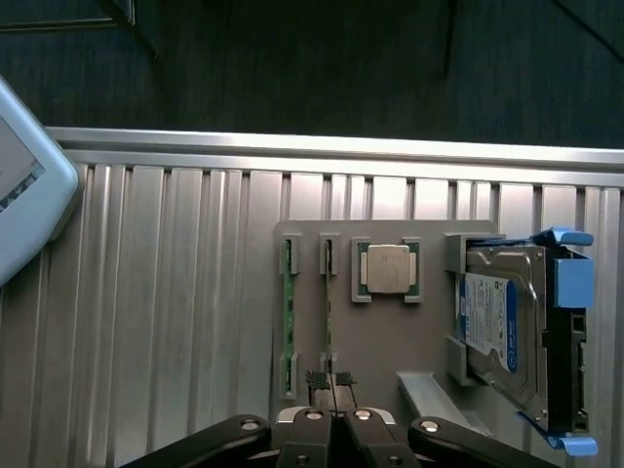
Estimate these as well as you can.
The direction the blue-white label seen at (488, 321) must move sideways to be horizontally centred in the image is left.
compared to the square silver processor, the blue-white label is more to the right in this shot.
